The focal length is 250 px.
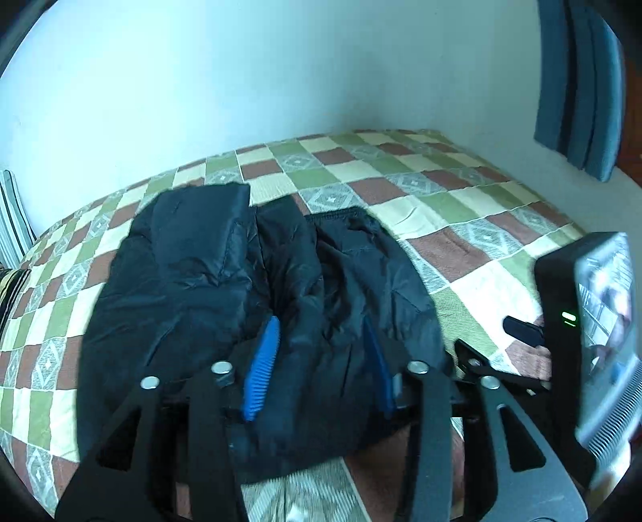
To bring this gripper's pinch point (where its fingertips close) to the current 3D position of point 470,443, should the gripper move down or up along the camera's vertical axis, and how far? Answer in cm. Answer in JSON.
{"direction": "down", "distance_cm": 2.4}

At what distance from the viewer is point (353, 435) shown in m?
0.137

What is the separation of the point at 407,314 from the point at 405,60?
995mm

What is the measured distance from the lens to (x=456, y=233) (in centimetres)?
36.2

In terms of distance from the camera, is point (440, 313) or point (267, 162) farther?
point (267, 162)

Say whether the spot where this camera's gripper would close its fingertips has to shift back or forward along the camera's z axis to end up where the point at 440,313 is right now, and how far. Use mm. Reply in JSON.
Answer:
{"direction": "forward", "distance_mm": 122}

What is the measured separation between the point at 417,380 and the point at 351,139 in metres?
0.777

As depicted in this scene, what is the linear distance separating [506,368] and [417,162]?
556mm

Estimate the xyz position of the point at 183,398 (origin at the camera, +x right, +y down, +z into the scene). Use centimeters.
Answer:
(-4.3, 4.3, 6.0)

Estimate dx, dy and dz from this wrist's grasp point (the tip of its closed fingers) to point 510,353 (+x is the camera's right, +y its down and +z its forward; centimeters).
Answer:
(20.9, 6.8, 6.7)

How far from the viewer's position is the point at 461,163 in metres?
0.600

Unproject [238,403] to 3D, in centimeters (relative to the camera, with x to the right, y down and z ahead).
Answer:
(-2.4, 4.2, 6.0)

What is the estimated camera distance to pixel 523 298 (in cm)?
24.5

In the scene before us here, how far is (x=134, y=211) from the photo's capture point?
496 mm

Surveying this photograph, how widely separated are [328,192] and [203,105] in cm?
55.0

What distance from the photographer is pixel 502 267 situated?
0.958 feet

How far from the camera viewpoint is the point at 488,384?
2.41 inches

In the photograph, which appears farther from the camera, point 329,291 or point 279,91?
point 279,91

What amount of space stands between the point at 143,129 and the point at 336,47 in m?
0.709

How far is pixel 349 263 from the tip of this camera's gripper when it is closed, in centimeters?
10.9

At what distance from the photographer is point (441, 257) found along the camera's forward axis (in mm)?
321

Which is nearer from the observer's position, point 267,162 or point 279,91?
point 267,162

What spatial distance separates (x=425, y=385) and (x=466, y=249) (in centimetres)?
33.1

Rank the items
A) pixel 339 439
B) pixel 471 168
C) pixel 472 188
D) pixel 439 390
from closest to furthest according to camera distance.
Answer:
pixel 439 390, pixel 339 439, pixel 472 188, pixel 471 168

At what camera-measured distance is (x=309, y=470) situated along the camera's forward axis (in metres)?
0.142

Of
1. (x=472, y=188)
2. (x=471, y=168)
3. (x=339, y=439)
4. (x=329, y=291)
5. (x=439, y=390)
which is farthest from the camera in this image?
(x=471, y=168)

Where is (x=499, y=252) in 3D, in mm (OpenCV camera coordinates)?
(283, -11, 317)
